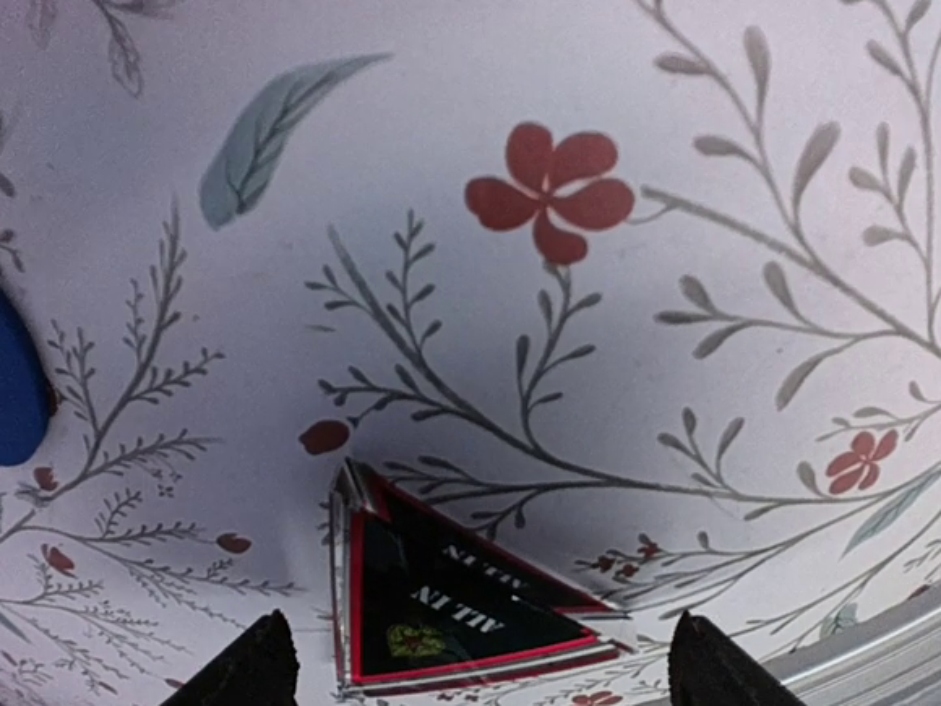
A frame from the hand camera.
Does the end effector need a leftward or rightward shift to align with the blue SMALL button at [8, 393]? Reply in plain English. In this image, the blue SMALL button at [8, 393] sits on the gripper's left.
distance from camera to the blue SMALL button at [8, 393]? Give it in centimetres. Reply in plain English. The blue SMALL button at [8, 393] is at a depth of 8.0 cm.
Tell me whether the blue SMALL button at [8, 393] is above or below the gripper axis in the wrist view, and how far. Give it in centimetres. Reply in plain English. From the hand camera's perspective, the blue SMALL button at [8, 393] is offset from the gripper centerline by 4.9 cm up.
